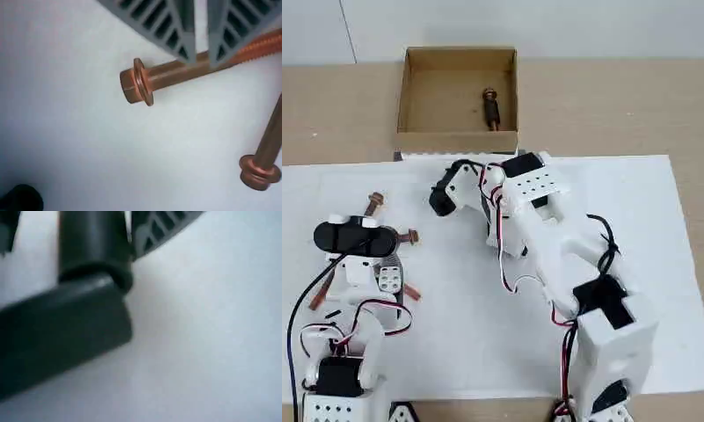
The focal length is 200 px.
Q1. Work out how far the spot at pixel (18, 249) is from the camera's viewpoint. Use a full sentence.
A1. The picture puts the spot at pixel (18, 249) at a depth of 122 millimeters.

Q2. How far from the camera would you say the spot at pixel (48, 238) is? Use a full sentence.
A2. The distance from the camera to the spot at pixel (48, 238) is 118 millimeters.

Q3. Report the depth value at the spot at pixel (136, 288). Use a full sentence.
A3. The range from the camera to the spot at pixel (136, 288) is 130 millimeters.

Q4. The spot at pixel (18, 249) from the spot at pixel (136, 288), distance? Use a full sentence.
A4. The estimated distance from the spot at pixel (136, 288) to the spot at pixel (18, 249) is 76 millimeters.

